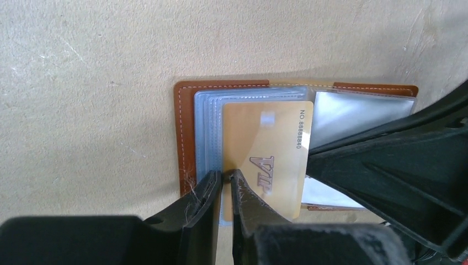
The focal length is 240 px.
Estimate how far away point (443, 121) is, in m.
0.117
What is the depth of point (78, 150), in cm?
13.0
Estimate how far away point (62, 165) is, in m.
0.130
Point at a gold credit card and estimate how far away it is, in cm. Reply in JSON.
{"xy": [265, 126], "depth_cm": 14.4}
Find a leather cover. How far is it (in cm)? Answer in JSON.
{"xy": [186, 88], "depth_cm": 13.8}
